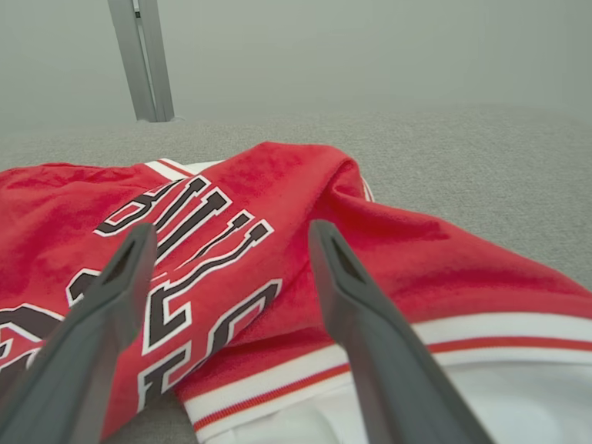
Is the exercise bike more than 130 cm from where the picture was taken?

No exercise bike in view, so I can't say.

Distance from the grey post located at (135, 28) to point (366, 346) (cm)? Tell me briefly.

Around 67.1 cm.

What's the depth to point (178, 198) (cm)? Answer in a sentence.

It's roughly 20.5 cm from the lens.

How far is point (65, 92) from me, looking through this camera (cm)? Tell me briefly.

Roughly 62.0 cm from the viewpoint.

